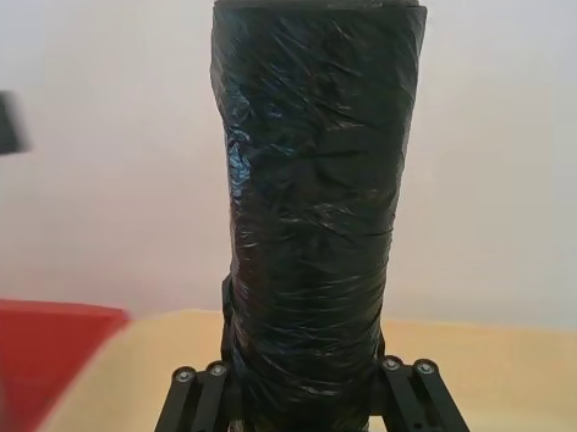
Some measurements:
closest to lens, pixel (21, 175) or pixel (472, 121): Pixel (472, 121).
pixel (423, 221) camera depth: 0.366 m.
measured distance pixel (423, 221) to pixel (92, 286): 0.294 m.
estimated depth of pixel (92, 286): 0.431 m.
pixel (400, 248) camera depth: 0.377 m.
pixel (17, 68) distance from lens: 0.377 m.
